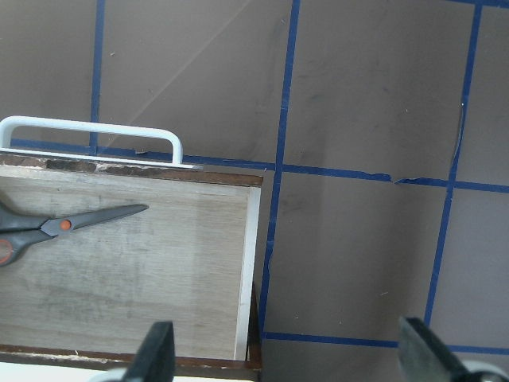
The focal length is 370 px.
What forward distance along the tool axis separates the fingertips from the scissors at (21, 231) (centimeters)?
19.5 centimeters in the pointing direction.
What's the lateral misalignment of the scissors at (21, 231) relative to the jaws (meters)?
Close to 0.239 meters to the left.
